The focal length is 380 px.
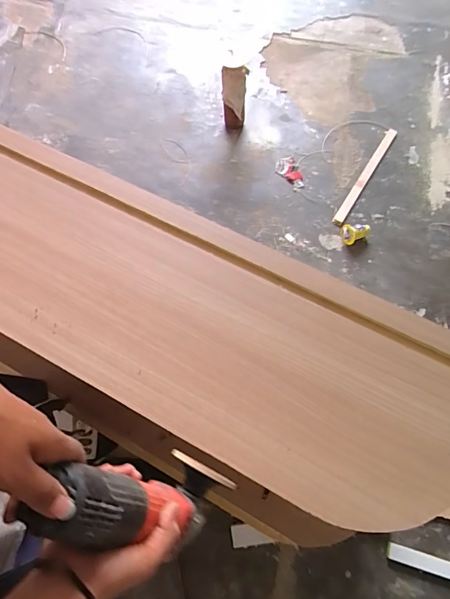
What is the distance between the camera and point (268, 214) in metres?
1.483

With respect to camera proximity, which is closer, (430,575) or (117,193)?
(117,193)

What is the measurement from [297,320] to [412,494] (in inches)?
10.67

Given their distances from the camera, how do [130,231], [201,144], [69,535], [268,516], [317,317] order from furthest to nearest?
[201,144] > [268,516] > [130,231] > [317,317] > [69,535]

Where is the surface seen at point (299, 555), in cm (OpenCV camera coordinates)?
(21.0, 72.3, 107.1)

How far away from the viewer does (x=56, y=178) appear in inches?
27.12

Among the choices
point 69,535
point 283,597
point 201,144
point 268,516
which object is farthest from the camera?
point 201,144

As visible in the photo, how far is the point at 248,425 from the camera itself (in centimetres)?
52.2

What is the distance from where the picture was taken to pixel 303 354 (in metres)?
0.556

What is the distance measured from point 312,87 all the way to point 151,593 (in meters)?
2.036

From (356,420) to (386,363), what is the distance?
95 millimetres

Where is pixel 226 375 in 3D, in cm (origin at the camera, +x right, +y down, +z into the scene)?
(0.2, 10.9, 54.6)

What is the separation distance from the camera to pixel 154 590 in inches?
40.47

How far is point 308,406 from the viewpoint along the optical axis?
20.94 inches

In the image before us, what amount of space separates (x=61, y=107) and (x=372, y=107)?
1.411 m

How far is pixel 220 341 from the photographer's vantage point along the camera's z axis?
564 mm

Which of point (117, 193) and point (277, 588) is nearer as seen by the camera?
point (117, 193)

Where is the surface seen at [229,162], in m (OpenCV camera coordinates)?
(0.017, -0.565, 1.567)

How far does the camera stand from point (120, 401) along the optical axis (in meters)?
0.536

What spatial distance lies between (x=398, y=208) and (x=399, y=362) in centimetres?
114.6

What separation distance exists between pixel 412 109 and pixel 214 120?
35.32 inches

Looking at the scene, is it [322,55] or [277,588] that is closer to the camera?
[277,588]

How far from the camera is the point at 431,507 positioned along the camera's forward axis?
48.8 centimetres
